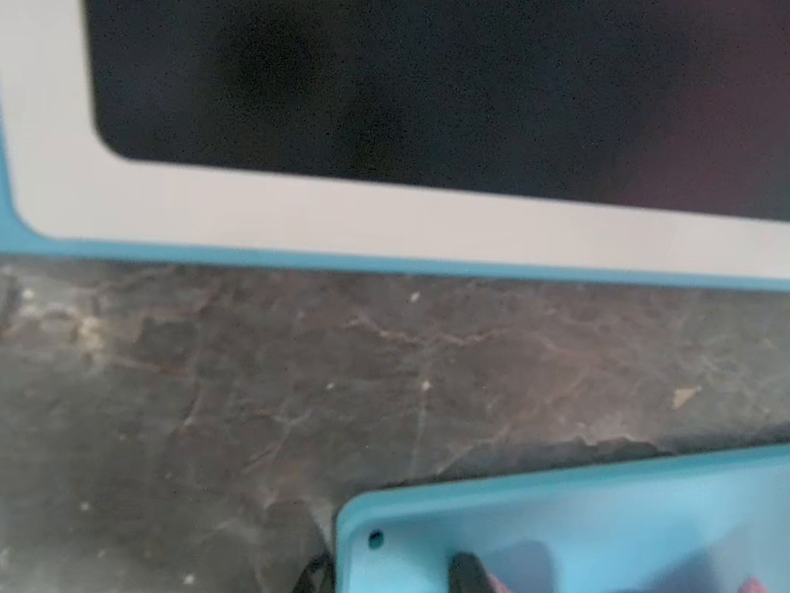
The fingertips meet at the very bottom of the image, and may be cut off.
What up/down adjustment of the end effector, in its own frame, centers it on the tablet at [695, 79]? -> up 8.3 cm
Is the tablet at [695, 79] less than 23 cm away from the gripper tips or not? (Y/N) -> Y
